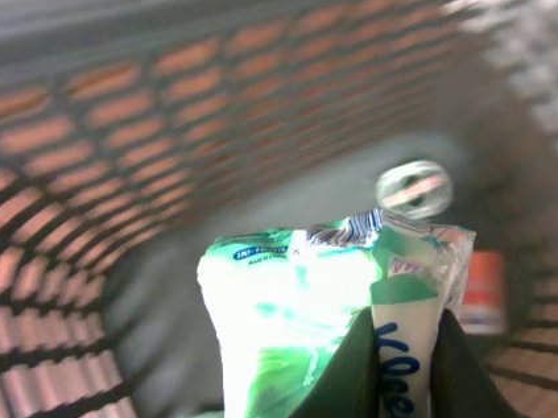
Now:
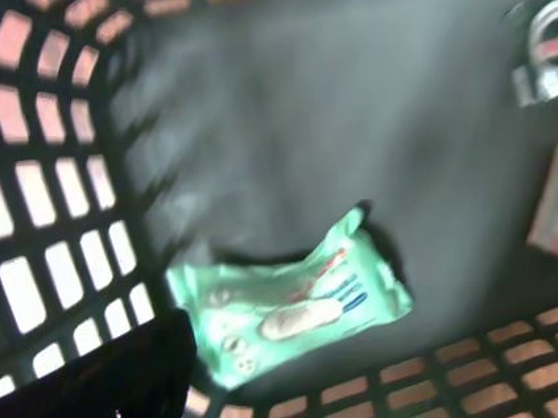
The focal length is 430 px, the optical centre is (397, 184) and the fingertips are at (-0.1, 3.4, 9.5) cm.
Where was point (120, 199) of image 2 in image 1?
[124, 379]
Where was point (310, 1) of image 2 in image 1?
[235, 214]
